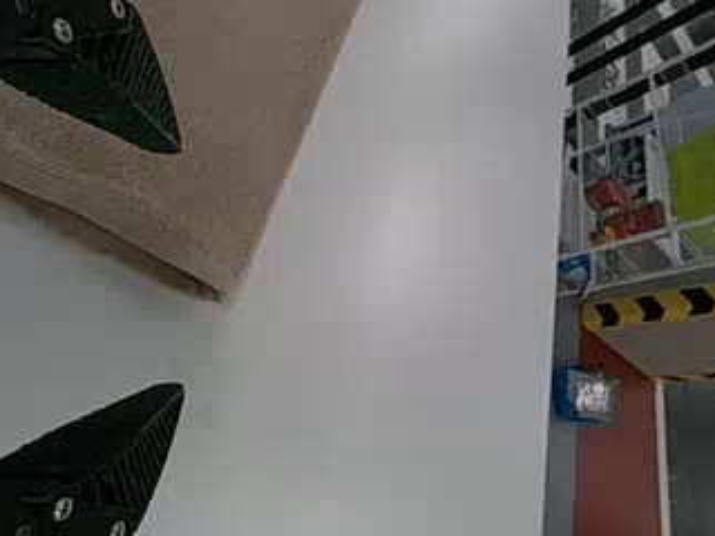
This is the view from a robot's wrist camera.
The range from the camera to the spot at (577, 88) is 292.8 cm.
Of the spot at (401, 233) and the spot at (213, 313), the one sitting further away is the spot at (401, 233).
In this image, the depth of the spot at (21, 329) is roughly 24.1 cm.
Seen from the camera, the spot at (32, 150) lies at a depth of 25.2 cm.
